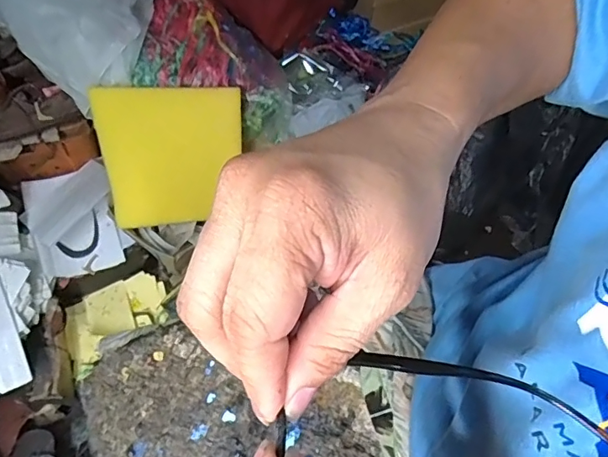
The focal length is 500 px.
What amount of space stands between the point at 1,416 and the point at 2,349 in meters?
0.117

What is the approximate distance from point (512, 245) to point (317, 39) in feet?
1.891

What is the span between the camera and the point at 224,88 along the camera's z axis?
0.827 metres

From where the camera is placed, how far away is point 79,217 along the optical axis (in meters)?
0.941

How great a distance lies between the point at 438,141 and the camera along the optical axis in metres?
0.190

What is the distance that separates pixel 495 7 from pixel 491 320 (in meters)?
0.210

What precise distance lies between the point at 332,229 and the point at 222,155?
73.5 centimetres

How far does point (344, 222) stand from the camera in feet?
0.516

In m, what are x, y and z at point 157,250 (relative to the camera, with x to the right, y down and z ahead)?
(-0.262, 0.040, 0.889)

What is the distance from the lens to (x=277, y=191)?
152 mm

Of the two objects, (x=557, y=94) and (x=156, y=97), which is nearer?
(x=557, y=94)

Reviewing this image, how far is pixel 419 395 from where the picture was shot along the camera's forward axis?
1.292 feet

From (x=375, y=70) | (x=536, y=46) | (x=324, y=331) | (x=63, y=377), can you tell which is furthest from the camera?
(x=375, y=70)

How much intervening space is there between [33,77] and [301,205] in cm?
86.1

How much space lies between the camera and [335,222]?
156 millimetres

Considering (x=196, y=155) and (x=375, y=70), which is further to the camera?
(x=375, y=70)

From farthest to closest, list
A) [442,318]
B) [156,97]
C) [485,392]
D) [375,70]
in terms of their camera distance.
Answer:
[375,70], [156,97], [442,318], [485,392]

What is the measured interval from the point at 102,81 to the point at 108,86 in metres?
0.013

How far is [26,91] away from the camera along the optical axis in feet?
2.750

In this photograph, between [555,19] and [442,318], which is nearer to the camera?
[555,19]

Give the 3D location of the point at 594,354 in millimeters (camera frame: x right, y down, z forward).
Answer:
(129, 56, 221)

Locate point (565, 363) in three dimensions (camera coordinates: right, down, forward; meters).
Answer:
(0.125, 0.064, 0.238)

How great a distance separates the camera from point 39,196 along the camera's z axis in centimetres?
93.1
